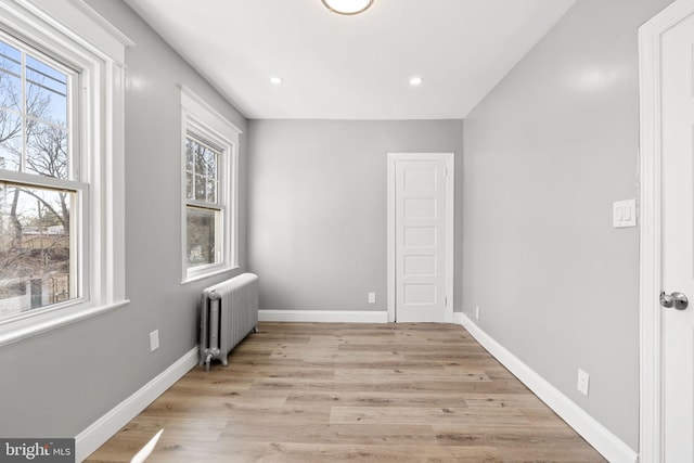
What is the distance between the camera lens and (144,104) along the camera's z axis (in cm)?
200

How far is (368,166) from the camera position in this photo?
375cm

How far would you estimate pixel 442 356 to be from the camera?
2.82 meters

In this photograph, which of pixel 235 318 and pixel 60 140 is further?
pixel 235 318

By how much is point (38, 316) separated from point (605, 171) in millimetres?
2849

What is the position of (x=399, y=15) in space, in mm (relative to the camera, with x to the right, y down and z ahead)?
(326, -1338, 1896)

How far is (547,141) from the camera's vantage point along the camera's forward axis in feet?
6.77

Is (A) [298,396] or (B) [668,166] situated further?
(A) [298,396]

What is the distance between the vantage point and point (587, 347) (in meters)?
1.70

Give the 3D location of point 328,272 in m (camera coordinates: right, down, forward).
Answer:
(-0.23, 0.51, 3.78)

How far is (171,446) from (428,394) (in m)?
1.61

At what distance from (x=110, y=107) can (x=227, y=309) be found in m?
1.65

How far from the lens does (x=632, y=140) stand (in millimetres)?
1425

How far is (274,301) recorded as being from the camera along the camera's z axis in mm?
3801

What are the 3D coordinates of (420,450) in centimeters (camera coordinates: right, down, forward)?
(39, 116, 162)

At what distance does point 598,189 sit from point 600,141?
0.25 m

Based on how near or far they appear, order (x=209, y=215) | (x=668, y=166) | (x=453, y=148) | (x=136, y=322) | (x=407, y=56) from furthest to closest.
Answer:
(x=453, y=148) → (x=209, y=215) → (x=407, y=56) → (x=136, y=322) → (x=668, y=166)

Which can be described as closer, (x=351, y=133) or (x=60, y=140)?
(x=60, y=140)

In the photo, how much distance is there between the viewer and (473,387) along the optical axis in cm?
226

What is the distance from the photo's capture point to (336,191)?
375cm

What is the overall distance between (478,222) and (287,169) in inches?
90.2

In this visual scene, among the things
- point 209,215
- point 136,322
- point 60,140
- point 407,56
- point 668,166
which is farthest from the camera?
point 209,215

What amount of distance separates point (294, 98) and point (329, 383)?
105 inches
